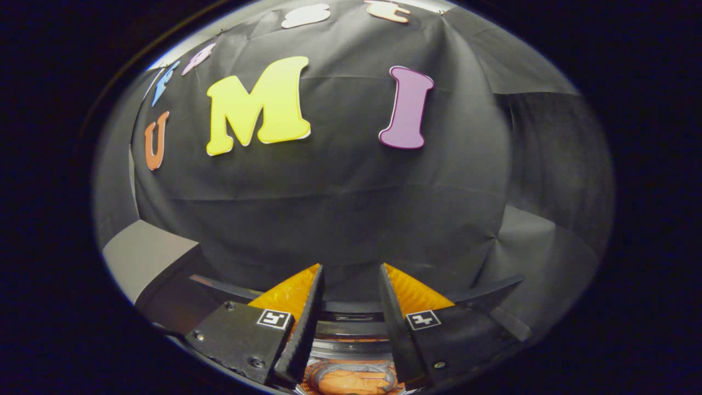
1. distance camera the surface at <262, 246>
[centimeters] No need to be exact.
About 49 cm
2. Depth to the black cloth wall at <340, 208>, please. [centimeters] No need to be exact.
About 46 cm
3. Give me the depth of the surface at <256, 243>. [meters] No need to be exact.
About 0.49 m
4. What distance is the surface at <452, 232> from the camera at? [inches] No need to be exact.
About 18 in
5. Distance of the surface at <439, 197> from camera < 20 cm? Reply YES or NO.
NO
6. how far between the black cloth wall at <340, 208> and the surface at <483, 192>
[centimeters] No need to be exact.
About 41 cm
